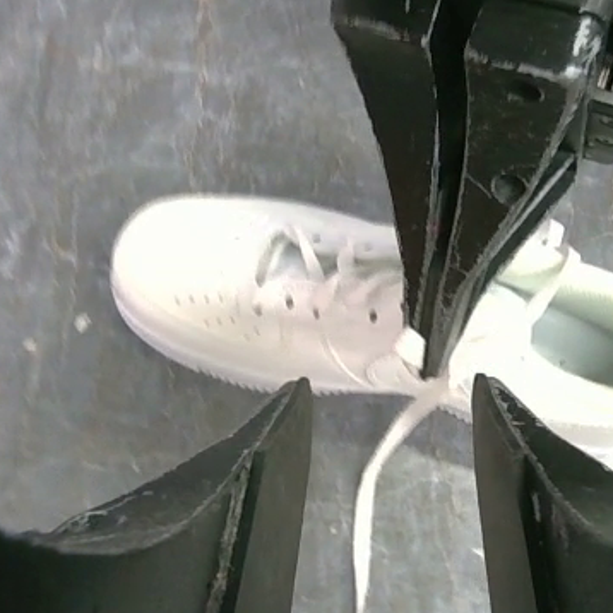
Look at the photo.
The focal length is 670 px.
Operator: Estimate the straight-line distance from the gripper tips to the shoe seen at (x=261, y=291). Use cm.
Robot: 15.3 cm
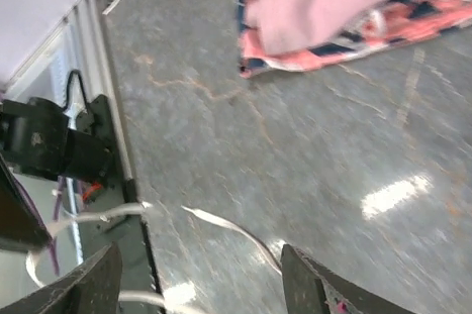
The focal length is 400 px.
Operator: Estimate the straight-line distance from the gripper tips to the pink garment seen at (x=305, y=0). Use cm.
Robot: 29.4 cm
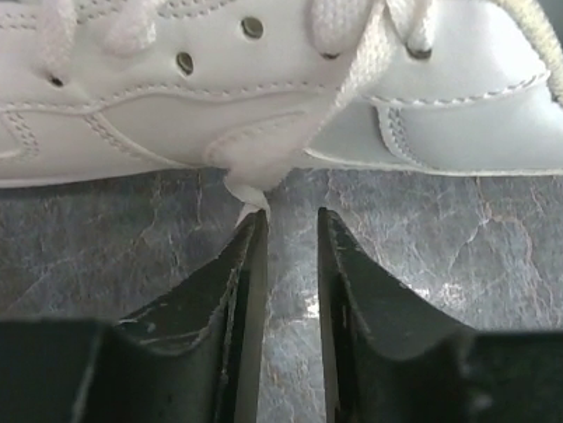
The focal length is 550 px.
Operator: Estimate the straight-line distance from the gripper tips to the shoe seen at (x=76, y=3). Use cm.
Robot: 8.1 cm
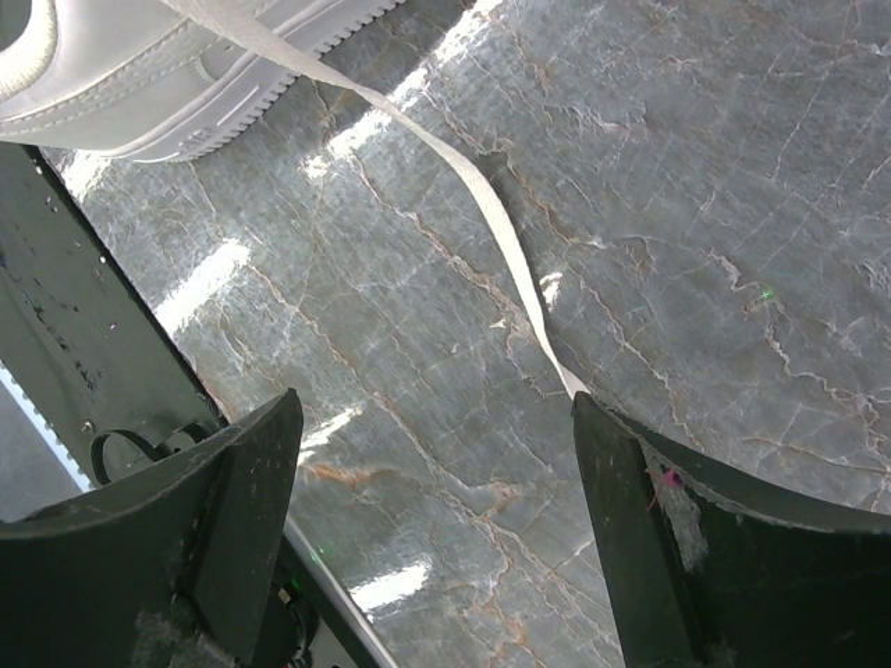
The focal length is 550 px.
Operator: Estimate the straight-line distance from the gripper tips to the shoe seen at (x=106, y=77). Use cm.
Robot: 12.8 cm
